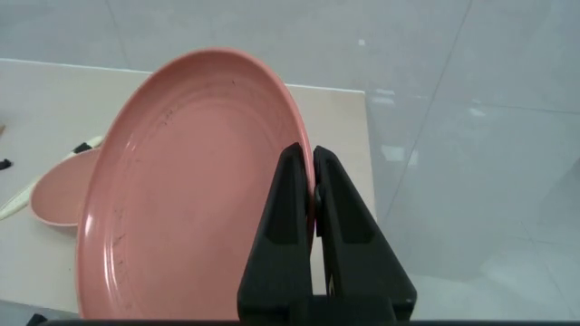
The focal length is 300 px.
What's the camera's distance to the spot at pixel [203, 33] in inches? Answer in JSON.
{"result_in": 27.9}
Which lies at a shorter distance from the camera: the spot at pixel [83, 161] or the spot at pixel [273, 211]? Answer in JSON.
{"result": "spot at pixel [273, 211]"}
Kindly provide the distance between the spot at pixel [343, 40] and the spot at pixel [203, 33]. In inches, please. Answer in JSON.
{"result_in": 13.3}
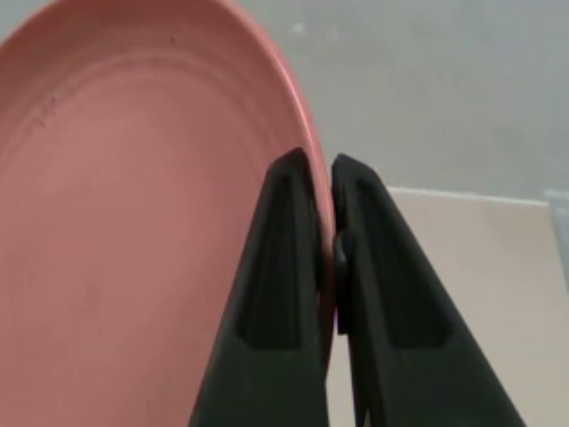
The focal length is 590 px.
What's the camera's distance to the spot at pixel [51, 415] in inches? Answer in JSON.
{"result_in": 6.3}
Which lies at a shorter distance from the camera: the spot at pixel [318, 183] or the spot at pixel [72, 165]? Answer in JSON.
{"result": "spot at pixel [318, 183]"}
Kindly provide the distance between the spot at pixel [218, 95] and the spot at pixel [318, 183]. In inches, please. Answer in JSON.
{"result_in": 2.2}
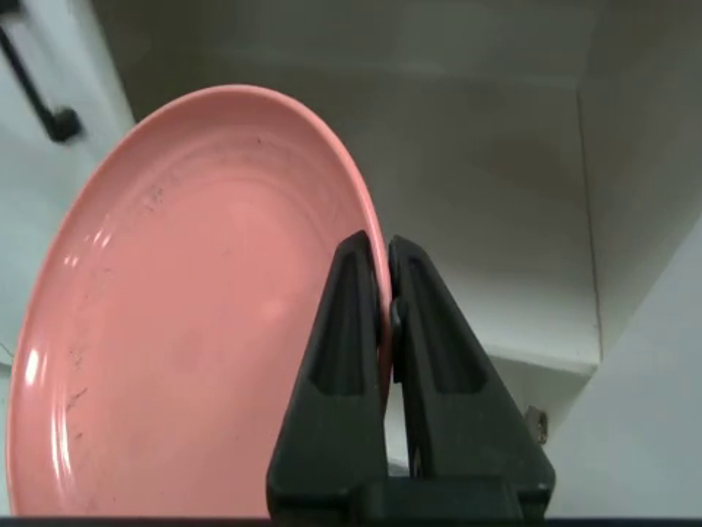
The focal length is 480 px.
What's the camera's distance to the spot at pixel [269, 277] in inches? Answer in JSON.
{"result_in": 5.9}
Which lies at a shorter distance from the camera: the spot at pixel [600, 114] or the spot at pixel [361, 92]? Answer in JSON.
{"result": "spot at pixel [600, 114]"}
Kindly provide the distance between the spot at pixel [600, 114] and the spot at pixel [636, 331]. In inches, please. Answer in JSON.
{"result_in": 11.0}
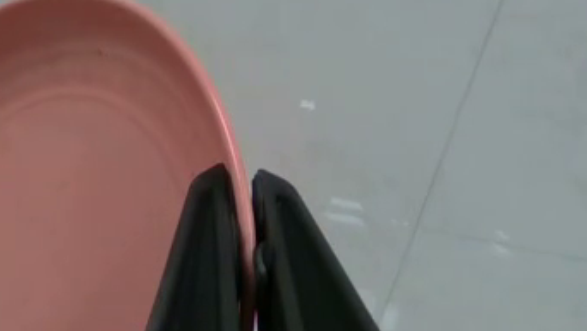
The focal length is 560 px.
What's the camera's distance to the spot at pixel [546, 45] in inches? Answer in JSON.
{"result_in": 28.5}
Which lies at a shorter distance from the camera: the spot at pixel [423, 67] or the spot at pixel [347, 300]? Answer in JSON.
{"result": "spot at pixel [347, 300]"}
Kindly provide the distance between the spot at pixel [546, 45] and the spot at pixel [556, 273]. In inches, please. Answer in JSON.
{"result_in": 14.3}
